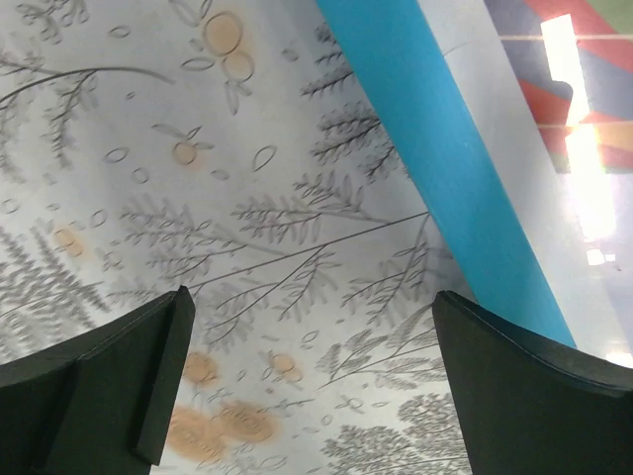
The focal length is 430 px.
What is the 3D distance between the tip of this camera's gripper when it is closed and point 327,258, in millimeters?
15

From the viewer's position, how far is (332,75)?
125 millimetres

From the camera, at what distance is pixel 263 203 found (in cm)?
15.1

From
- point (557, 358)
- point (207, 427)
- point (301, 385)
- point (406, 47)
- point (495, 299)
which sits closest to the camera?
point (557, 358)

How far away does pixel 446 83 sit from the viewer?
11.7 cm

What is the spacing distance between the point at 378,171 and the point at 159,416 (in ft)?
0.318

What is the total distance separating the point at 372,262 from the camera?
151 millimetres

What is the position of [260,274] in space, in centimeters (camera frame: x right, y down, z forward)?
(-2.2, 1.5, 16.6)

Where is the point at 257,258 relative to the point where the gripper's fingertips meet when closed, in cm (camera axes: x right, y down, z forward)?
(-2.1, -1.2, 1.4)

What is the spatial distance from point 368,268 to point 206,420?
133 mm

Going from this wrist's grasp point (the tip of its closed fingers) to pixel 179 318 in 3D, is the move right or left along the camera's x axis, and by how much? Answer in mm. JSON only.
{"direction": "left", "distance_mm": 42}

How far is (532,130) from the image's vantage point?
0.386ft

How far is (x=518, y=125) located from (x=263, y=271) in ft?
0.331

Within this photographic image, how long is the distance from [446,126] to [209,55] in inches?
2.96

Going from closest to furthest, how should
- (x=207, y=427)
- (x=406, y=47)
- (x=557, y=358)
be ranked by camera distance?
(x=557, y=358)
(x=406, y=47)
(x=207, y=427)

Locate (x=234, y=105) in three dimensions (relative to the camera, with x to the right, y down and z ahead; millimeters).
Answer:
(-26, -42, 137)

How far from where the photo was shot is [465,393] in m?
0.118

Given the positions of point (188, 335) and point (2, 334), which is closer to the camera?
point (188, 335)

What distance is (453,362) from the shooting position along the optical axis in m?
0.128

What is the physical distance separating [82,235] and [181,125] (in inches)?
2.93

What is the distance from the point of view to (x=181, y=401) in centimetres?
21.9

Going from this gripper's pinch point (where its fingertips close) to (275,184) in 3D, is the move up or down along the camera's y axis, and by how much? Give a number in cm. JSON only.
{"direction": "up", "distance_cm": 3.8}

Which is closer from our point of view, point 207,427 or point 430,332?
point 430,332

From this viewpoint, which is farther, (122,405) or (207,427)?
(207,427)

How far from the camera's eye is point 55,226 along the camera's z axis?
182mm

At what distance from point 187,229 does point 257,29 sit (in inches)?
3.06

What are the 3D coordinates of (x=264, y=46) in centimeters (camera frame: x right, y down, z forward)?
(-1.5, -5.7, 12.6)
